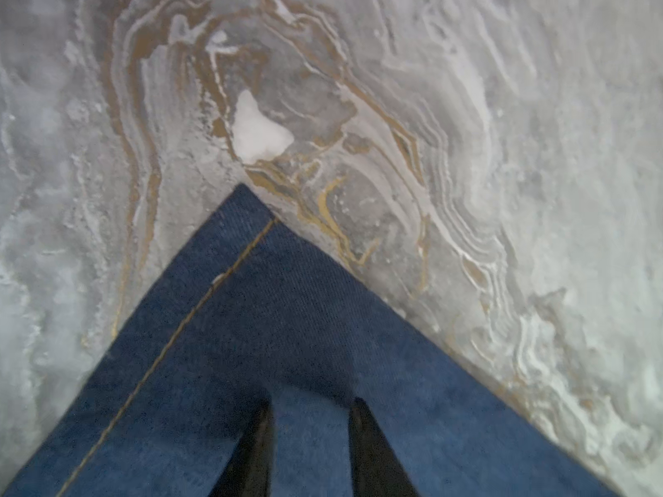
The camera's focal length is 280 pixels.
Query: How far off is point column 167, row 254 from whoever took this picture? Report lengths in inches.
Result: 3.5 in
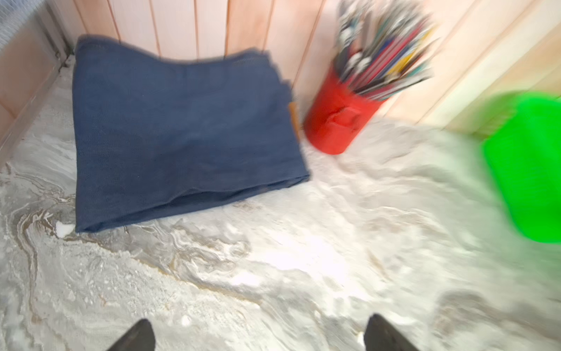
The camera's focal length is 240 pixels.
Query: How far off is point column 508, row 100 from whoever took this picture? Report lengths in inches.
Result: 20.2 in
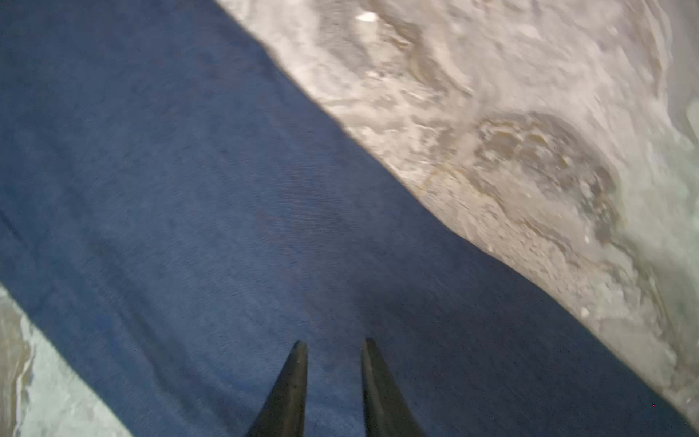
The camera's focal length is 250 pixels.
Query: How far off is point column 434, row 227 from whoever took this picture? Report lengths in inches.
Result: 6.3 in
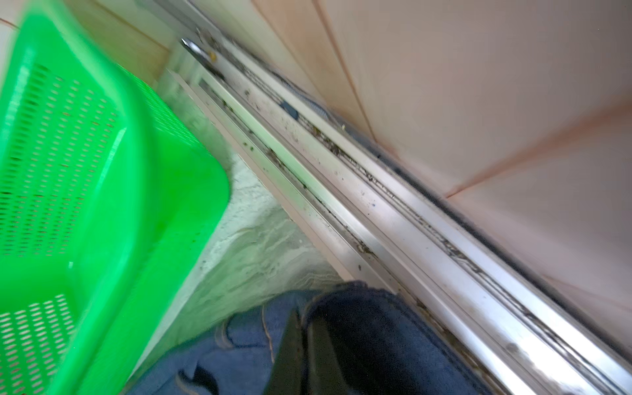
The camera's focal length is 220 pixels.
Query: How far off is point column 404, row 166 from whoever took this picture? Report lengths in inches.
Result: 6.4 in
